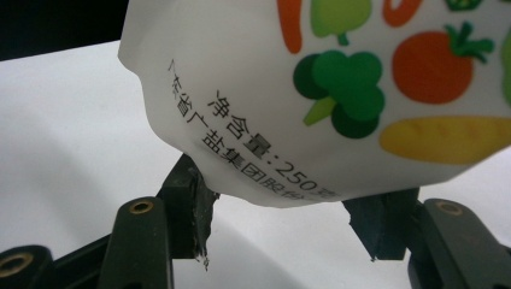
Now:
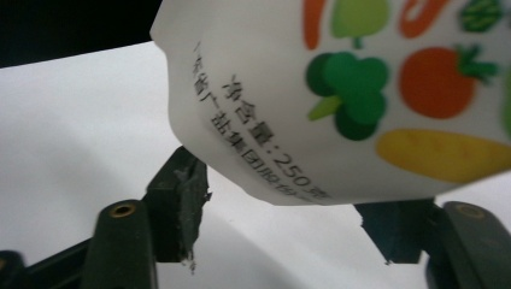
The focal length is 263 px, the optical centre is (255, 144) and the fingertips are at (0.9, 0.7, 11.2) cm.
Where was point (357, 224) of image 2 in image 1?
[345, 223]
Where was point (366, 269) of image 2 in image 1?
[354, 266]
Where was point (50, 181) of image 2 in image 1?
[29, 188]
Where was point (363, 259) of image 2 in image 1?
[349, 256]
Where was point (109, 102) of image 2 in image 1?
[94, 102]
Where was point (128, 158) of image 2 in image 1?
[113, 163]
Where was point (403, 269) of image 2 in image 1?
[387, 266]
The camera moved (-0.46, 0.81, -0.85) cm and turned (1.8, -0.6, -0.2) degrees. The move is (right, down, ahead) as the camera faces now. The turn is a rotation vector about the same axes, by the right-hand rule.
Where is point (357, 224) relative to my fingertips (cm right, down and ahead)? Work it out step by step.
Same point in image 1: (345, 223)
Lens distortion: small
With the camera's turn undone = (345, 223) rotated by (-1.8, 0.6, 0.2) degrees = (349, 233)
Parallax in y = 233 - 224 = 9 px, too small to triangulate
Estimated depth ≈ 16.3 cm
Right of the camera = (x - centre x) · depth / focal length = (357 - 255) · 16.3 / 263 = 6.3 cm
Down from the camera = (y - centre y) · depth / focal length = (224 - 144) · 16.3 / 263 = 5.0 cm
From the fingertips = (right, down, depth) - fingertips = (6.3, 5.0, 16.3) - (0.9, 0.7, 11.2) = (5.4, 4.3, 5.1) cm
Is that point where the fingertips would close? no
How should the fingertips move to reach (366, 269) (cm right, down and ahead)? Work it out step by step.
Same point in image 1: (354, 266)
Lens distortion: small
With the camera's turn undone = (354, 266) rotated by (-1.8, 0.6, 0.2) degrees = (358, 277)
Parallax in x = 358 - 366 = -8 px, too small to triangulate
Estimated depth ≈ 14.1 cm
Right of the camera ≈ 6.1 cm
Down from the camera ≈ 6.8 cm
From the fingertips = (right, down, depth) - fingertips = (6.1, 6.8, 14.1) - (0.9, 0.7, 11.2) = (5.2, 6.1, 2.9) cm
Is that point where the fingertips would close? no
